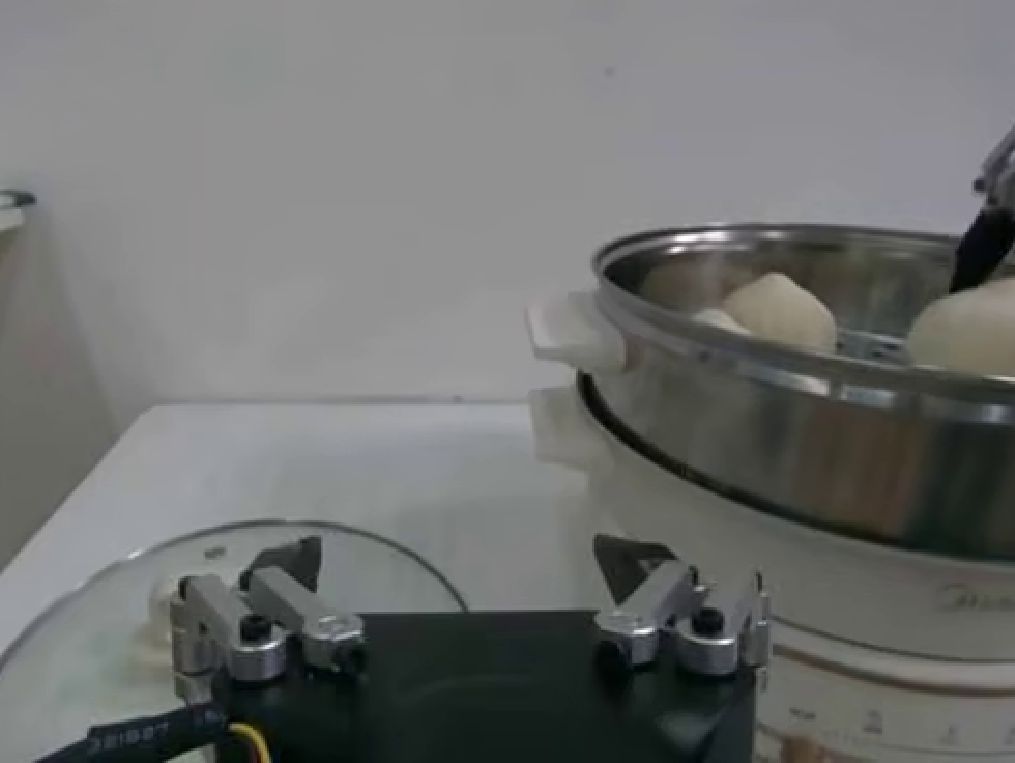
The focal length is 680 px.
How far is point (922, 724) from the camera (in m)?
0.290
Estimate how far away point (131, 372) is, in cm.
70.8
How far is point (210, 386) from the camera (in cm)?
71.4
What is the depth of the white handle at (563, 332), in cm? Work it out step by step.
Physical size ≈ 4.6 cm
Edges: (529, 332), (620, 332)
Size in pixels = 620 - 529 = 91 px
Depth = focal length * physical size / size in pixels = 680 * 4.6 / 91 = 34.4 cm
